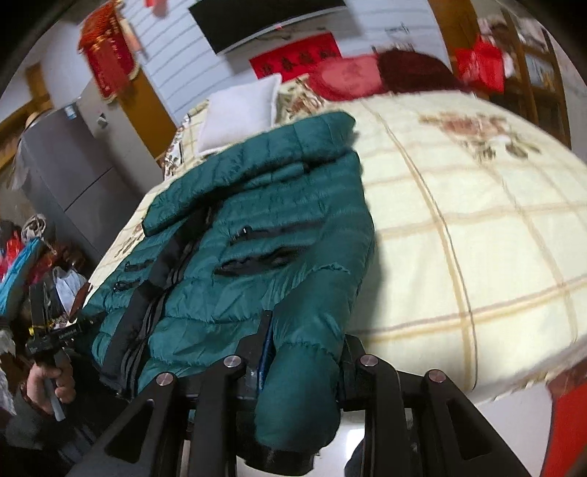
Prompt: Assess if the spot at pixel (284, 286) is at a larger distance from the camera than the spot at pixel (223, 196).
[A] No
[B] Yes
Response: [A] No

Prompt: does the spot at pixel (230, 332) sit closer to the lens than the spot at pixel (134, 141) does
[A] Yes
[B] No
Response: [A] Yes

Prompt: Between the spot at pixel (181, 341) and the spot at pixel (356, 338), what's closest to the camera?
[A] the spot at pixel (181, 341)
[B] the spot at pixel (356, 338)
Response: [B] the spot at pixel (356, 338)

